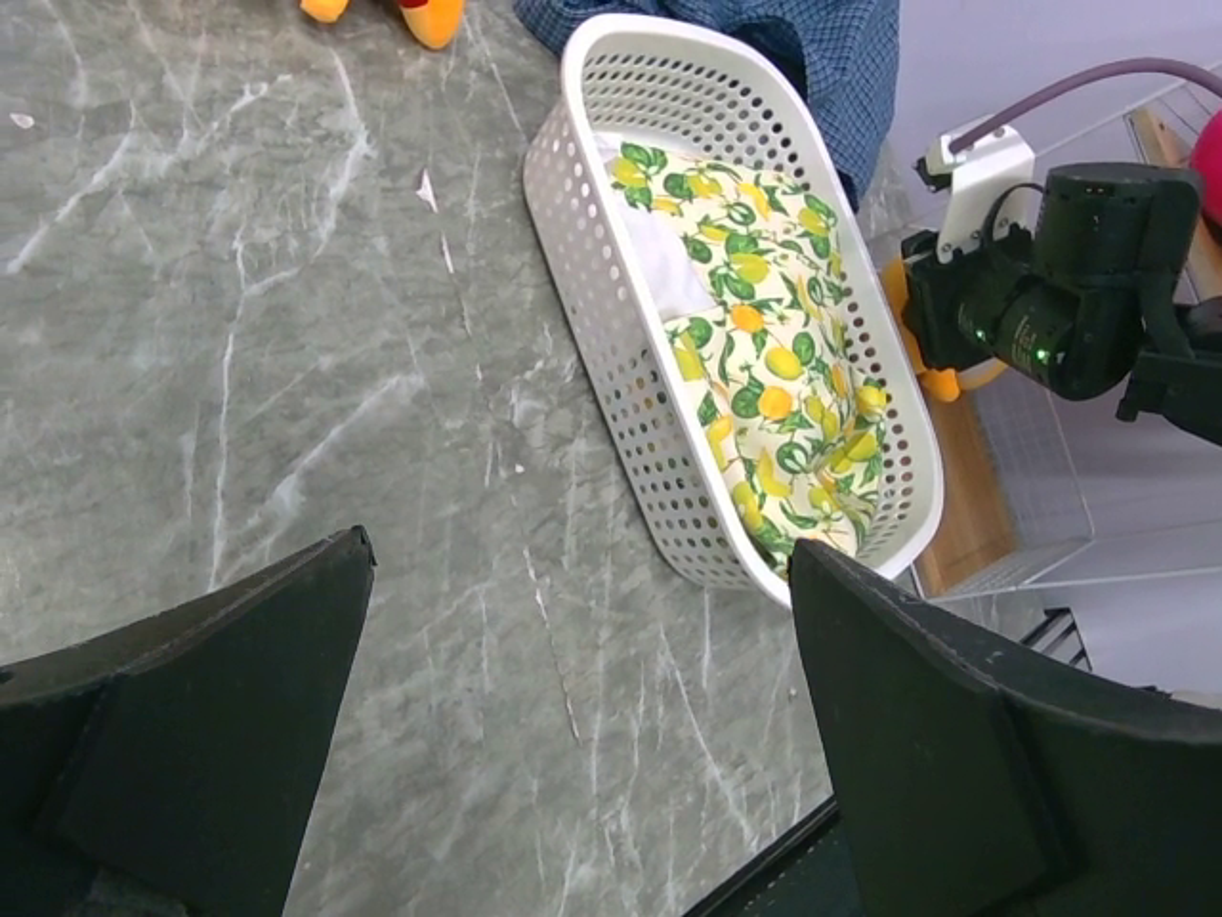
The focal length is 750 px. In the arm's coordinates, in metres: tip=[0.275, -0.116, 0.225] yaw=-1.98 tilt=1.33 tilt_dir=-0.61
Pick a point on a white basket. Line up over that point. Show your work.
White basket: pixel (554, 172)
Where the gripper would land: (278, 654)
Offset right in the image ≈ 0.088 m
Offset up in the image ≈ 0.260 m
Image right, in the arm's axes = (cos(yaw), sin(yaw)) = (cos(-1.98), sin(-1.98)) = (-0.398, -0.917)
Image up, in the arm's axes = (-sin(yaw), cos(yaw)) = (0.917, -0.398)
Move = offset right × image right + offset up × image up = 0.088 × (-0.398, -0.917) + 0.260 × (0.917, -0.398) = (0.203, -0.184) m
New position = tip + move = (0.275, -0.116) + (0.203, -0.184) = (0.478, -0.300) m
Distance to move = √(0.203² + (-0.184)²) = 0.274 m
Lined up before moving (within 0.02 m)? 0.274 ≥ 0.02, so no
